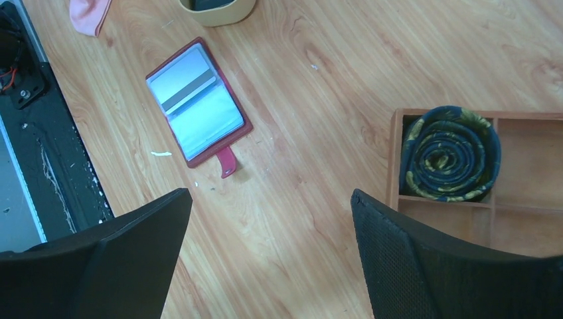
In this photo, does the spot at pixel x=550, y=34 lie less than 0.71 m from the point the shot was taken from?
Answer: yes
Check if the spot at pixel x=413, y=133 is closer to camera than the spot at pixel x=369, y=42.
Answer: yes
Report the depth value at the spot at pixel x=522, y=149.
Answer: 0.296 m
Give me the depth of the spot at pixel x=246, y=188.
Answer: 0.369 m
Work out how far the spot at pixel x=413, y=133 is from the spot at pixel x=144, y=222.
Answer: 0.236 m
